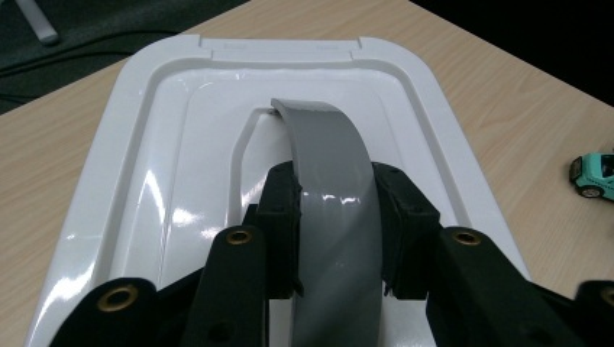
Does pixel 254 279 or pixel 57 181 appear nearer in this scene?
pixel 254 279

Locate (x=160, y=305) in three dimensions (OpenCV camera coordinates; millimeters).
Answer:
(-30, 27, 65)

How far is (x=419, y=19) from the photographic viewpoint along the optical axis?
1.427ft

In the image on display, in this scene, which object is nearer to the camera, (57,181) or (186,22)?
(57,181)

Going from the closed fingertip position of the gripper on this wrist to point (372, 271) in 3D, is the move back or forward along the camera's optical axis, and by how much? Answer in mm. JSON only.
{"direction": "back", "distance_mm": 22}

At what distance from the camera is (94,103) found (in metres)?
0.326

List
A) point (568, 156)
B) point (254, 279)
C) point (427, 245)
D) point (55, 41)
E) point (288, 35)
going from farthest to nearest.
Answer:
point (55, 41) → point (288, 35) → point (568, 156) → point (427, 245) → point (254, 279)

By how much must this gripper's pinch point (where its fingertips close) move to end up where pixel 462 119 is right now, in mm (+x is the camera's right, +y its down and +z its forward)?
(158, -66, 224)

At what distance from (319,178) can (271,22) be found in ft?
1.234

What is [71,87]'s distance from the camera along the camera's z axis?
337mm

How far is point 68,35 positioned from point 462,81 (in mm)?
1640

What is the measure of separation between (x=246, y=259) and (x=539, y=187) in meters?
0.329

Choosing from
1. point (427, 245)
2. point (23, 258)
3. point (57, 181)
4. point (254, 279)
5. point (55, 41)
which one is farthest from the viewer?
point (55, 41)

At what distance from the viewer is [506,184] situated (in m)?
0.297

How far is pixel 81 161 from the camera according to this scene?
0.942 feet

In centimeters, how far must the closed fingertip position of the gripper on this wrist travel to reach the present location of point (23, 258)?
26.5

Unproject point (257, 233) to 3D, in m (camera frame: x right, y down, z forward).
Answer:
(-0.012, 0.014, 0.075)

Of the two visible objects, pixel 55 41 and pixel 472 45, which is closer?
pixel 472 45

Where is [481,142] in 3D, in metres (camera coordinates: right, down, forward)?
(0.180, -0.032, 0.323)

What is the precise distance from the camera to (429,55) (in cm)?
39.3

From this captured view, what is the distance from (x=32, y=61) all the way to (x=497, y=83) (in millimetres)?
1629

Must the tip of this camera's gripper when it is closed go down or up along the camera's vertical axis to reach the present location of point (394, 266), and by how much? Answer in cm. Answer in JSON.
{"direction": "down", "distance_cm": 1.8}

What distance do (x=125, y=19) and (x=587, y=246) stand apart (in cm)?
177.0

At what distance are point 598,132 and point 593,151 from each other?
33 millimetres

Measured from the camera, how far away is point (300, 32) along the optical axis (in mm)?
405

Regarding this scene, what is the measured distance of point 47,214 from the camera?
0.848 ft

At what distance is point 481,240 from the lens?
74 mm
